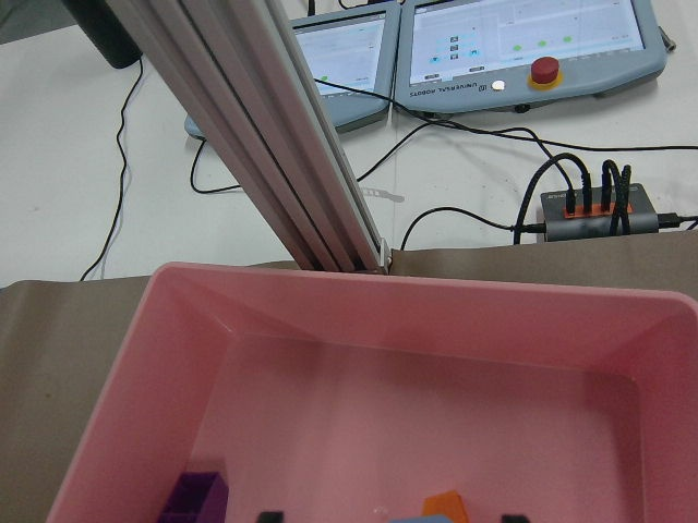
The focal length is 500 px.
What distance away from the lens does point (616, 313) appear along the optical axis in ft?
0.865

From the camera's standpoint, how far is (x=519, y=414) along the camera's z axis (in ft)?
1.077

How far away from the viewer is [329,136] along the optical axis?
29.1cm

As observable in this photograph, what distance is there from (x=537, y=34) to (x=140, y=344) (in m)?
0.567

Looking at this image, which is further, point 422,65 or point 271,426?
point 422,65

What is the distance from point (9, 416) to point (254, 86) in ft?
1.312

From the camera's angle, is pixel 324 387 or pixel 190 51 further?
pixel 324 387

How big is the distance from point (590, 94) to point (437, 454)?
43.5cm

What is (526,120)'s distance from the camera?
23.12 inches

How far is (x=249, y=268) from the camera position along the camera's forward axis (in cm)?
32.6

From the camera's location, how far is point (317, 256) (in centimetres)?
37.5

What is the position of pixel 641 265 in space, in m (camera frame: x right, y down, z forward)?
(0.207, 0.004, 0.358)

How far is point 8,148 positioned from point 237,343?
75.2 centimetres

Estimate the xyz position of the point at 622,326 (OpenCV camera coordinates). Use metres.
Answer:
(0.148, 0.036, 0.274)

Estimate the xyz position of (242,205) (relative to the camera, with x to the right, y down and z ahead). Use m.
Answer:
(-0.139, -0.071, 0.652)

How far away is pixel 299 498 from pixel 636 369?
0.232 metres

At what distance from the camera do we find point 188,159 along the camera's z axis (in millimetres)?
732

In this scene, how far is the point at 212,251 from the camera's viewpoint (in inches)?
24.64

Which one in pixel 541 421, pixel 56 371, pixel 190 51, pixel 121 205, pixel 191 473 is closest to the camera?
pixel 190 51

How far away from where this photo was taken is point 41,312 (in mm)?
501

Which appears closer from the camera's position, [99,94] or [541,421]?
[541,421]

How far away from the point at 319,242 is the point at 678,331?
0.723ft

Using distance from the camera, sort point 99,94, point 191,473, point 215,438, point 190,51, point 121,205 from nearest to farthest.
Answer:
point 190,51 < point 191,473 < point 215,438 < point 121,205 < point 99,94
